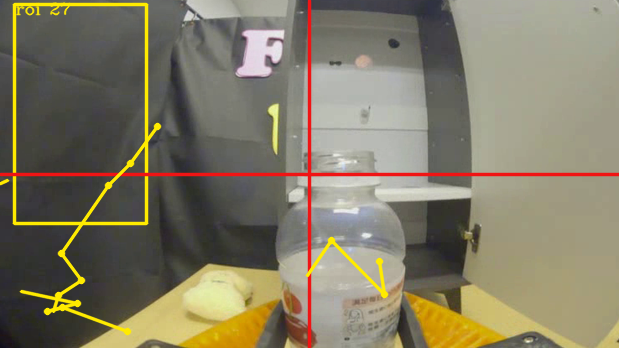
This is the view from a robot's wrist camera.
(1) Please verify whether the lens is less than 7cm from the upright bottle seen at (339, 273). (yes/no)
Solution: no
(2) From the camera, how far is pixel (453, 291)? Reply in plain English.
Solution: Seen from the camera, pixel (453, 291) lies at a depth of 45.8cm.
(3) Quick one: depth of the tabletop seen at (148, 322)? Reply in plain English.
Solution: The camera is separated from the tabletop seen at (148, 322) by 42.5cm.
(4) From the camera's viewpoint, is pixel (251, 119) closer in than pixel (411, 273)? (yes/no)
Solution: no
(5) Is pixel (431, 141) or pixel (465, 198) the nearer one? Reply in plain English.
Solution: Looking at pixel (431, 141) and pixel (465, 198), what sits nearer the lens is pixel (465, 198).
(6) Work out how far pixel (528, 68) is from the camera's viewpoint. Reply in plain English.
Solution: From the lens, pixel (528, 68) is about 25.3cm away.
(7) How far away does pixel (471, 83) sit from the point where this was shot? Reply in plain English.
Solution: In camera coordinates, pixel (471, 83) has a depth of 41.7cm.
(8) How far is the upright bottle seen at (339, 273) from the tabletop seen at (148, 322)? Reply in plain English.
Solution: The upright bottle seen at (339, 273) and the tabletop seen at (148, 322) sit about 59.1cm from each other.
